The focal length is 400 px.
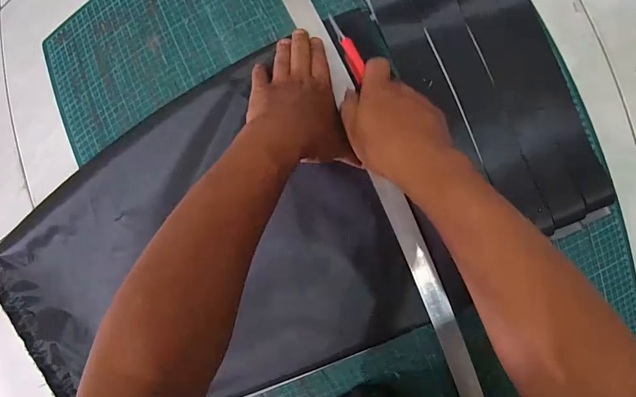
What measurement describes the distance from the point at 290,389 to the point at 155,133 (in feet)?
1.144

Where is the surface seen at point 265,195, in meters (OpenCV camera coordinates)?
(-0.037, -0.003, 0.280)

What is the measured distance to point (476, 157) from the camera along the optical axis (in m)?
0.413

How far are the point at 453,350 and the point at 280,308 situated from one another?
0.679 feet

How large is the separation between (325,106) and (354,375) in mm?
305

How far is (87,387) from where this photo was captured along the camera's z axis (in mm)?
167

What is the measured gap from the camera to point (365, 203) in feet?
1.378

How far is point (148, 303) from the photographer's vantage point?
0.202m

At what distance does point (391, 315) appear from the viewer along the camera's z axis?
425 mm

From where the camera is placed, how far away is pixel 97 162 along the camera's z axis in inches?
17.54

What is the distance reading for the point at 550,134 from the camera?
0.398m

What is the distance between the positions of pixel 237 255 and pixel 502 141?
1.027ft

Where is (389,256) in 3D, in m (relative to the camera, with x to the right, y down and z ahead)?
(0.077, 0.062, 0.422)

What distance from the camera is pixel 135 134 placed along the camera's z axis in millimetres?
445

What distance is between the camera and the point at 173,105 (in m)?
0.442

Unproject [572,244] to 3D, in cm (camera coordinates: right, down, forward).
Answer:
(30.5, 4.2, 40.6)
